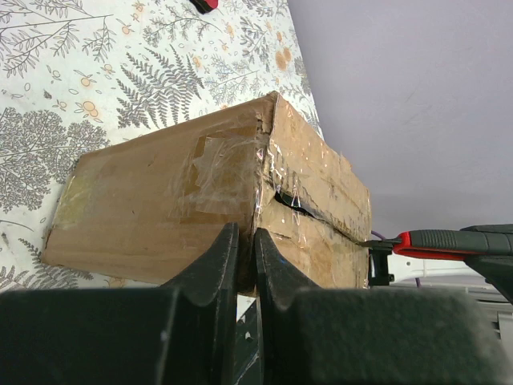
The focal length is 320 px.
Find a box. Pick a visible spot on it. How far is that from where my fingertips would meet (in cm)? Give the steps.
Where the fingertips would meet: pixel (247, 233), depth ≈ 14.9 cm
Box: pixel (147, 202), depth ≈ 19.2 cm
Forward = object depth − fingertip depth = 19.2 − 14.9 = 4.3 cm
Right of the fingertips ≈ -6.2 cm
Down from the fingertips ≈ -1.4 cm
Total distance = √(forward² + right² + down²) = √(4.3² + (-6.2)² + (-1.4)²) = 7.7 cm
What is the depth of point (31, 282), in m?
0.254
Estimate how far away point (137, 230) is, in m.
0.188
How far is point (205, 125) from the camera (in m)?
0.185
